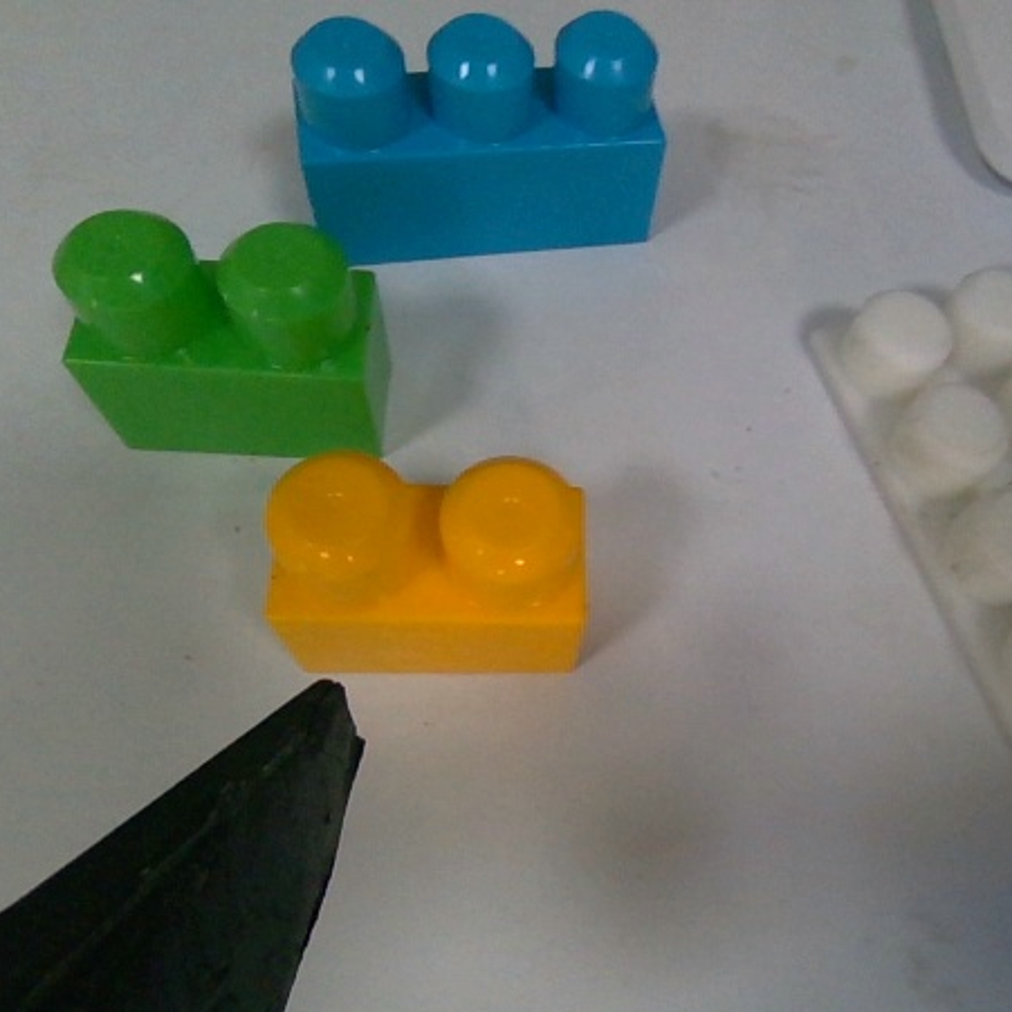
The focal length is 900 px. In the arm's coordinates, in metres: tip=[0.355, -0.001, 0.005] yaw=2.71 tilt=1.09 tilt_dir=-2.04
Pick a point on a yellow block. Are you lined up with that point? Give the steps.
Yellow block: pixel (429, 564)
Going straight down, the gripper lands at: (625, 907)
Offset right in the image ≈ -0.044 m
Offset up in the image ≈ 0.052 m
Image right, in the arm's axes = (cos(yaw), sin(yaw)) = (cos(2.71), sin(2.71)) = (-0.908, 0.418)
Image up, in the arm's axes = (-sin(yaw), cos(yaw)) = (-0.418, -0.908)
Move = offset right × image right + offset up × image up = -0.044 × (-0.908, 0.418) + 0.052 × (-0.418, -0.908) = (0.018, -0.066) m
Goal = tip + move = (0.355, -0.001) + (0.018, -0.066) = (0.373, -0.067) m
Length of the move = √(0.018² + (-0.066)²) = 0.068 m
Lined up (within 0.02 m)? 0.068 ≥ 0.02, so no
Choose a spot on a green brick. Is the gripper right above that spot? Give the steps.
Green brick: pixel (221, 337)
Going straight down, the gripper lands at: (625, 907)
Offset right in the image ≈ -0.095 m
Offset up in the image ≈ 0.104 m
Image right, in the arm's axes = (cos(yaw), sin(yaw)) = (cos(2.71), sin(2.71)) = (-0.908, 0.418)
Image up, in the arm's axes = (-sin(yaw), cos(yaw)) = (-0.418, -0.908)
Move = offset right × image right + offset up × image up = -0.095 × (-0.908, 0.418) + 0.104 × (-0.418, -0.908) = (0.043, -0.134) m
Goal = tip + move = (0.355, -0.001) + (0.043, -0.134) = (0.398, -0.135) m
Length of the move = √(0.043² + (-0.134)²) = 0.141 m
Lined up (within 0.02 m)? 0.141 ≥ 0.02, so no
